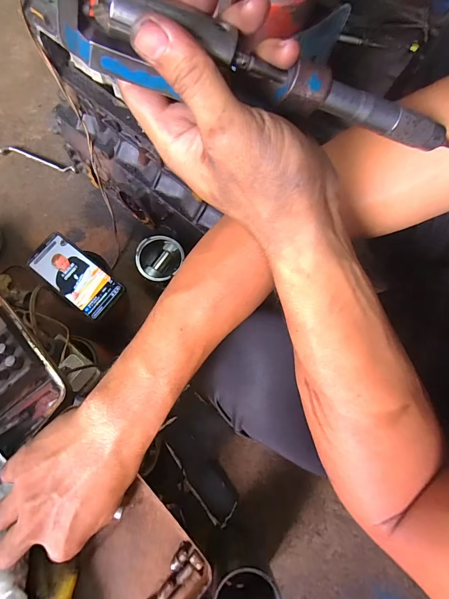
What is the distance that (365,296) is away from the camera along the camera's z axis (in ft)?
0.666

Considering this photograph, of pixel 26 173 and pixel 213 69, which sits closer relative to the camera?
pixel 213 69

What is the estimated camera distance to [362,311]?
0.201 m

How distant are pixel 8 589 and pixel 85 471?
0.373 feet

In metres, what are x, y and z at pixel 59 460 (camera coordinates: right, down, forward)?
(-0.123, 0.117, 0.244)

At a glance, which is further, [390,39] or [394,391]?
[390,39]

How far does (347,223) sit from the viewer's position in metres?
0.268

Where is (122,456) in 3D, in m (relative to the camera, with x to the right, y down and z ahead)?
(-0.076, 0.113, 0.246)

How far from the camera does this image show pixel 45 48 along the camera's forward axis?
0.522m

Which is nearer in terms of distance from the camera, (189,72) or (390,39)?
(189,72)

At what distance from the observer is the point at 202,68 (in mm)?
128

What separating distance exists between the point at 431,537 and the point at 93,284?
48.2cm

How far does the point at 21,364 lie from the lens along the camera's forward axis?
1.057 feet

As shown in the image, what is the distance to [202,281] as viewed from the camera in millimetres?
262

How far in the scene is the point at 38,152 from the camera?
0.814 meters

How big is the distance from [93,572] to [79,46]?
41.4 centimetres

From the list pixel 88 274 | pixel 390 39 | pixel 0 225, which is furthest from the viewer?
pixel 0 225

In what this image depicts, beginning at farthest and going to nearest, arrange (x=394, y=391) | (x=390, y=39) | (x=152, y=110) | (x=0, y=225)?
(x=0, y=225) > (x=390, y=39) > (x=394, y=391) > (x=152, y=110)

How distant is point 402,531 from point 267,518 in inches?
19.75

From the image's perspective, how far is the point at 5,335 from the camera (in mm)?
323

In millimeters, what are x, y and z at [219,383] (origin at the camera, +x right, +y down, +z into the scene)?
(-6, 72, 299)

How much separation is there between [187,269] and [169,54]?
0.539ft

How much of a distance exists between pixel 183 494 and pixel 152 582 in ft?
1.109
